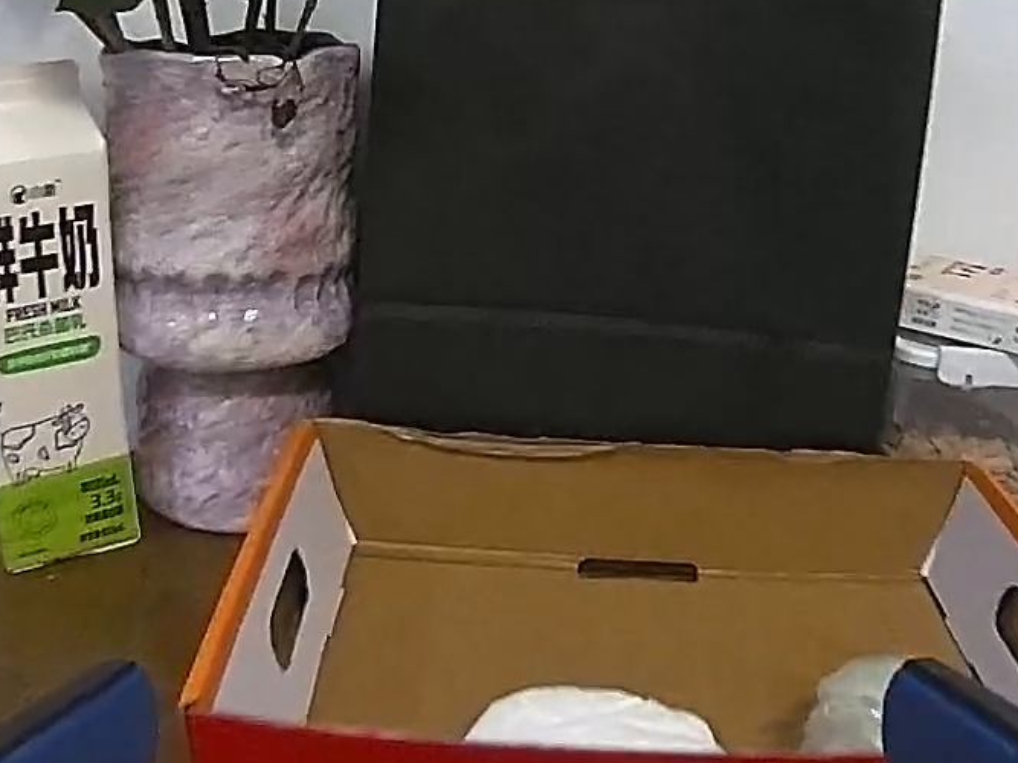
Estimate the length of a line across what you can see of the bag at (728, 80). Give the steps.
Physical size ~ 24.4 cm
Edges: (375, 41), (927, 102)
Size in pixels = sqrt((927 - 375)**2 + (102 - 41)**2) = 555 px
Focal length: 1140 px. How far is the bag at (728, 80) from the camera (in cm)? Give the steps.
Depth = focal length * physical size / size in pixels = 1140 * 24.4 / 555 = 50.1 cm
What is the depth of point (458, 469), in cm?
52.9
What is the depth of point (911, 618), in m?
0.519
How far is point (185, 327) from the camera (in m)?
0.499
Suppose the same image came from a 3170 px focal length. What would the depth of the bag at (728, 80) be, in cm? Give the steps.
Depth = focal length * physical size / size in pixels = 3170 * 24.4 / 555 = 139.4 cm
